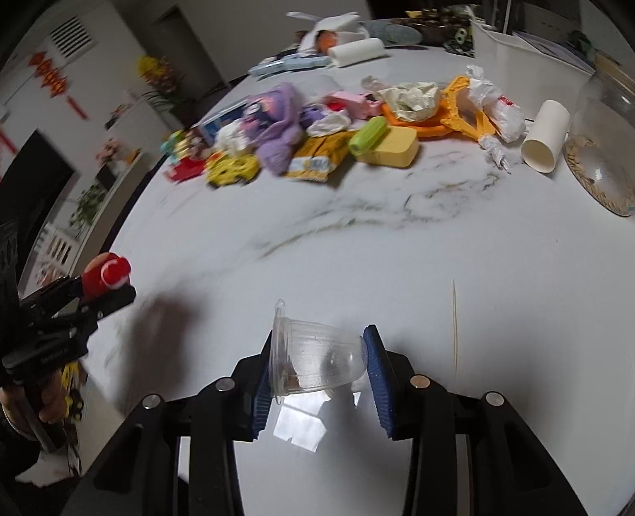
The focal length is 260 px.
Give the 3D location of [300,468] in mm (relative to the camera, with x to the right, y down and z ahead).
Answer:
(-12, 133, 121)

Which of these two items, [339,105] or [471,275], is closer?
[471,275]

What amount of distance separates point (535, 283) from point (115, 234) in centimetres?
279.7

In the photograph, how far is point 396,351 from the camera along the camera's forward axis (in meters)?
0.144

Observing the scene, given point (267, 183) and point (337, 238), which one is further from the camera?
point (267, 183)

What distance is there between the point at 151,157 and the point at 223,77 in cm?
201.5

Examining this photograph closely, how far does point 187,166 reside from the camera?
33.4 centimetres

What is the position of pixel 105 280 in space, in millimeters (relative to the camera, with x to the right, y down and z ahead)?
(-157, 13, 139)

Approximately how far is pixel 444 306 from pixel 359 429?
94mm

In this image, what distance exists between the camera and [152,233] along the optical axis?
1.021 ft

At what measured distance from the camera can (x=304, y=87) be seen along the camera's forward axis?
0.269 metres

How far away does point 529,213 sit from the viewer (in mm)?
156

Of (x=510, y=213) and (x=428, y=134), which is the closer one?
(x=510, y=213)

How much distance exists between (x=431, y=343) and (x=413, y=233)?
8.3cm

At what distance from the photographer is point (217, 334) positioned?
0.627 ft

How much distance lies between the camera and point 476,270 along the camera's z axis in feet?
0.497

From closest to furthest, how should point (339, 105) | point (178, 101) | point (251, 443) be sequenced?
point (251, 443)
point (339, 105)
point (178, 101)

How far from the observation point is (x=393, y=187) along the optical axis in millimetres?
210

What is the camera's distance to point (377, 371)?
0.280ft

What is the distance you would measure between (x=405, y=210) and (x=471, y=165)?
88 mm

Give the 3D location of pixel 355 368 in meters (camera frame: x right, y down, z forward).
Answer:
(0.018, 0.053, 0.114)

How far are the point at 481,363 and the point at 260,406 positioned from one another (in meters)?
0.129

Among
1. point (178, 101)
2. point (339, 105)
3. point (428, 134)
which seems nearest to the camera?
point (428, 134)
